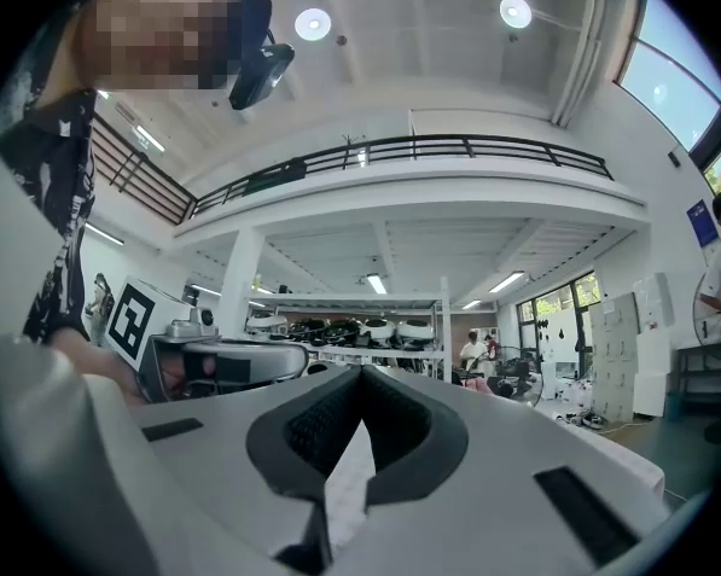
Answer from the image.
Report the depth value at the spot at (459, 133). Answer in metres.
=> 2.08 m.
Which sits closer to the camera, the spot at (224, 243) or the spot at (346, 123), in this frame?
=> The spot at (224, 243).
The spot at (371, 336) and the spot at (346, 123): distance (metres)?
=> 4.06 m.
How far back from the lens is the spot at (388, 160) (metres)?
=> 2.00 m.
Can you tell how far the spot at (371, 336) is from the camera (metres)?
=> 1.36 m.
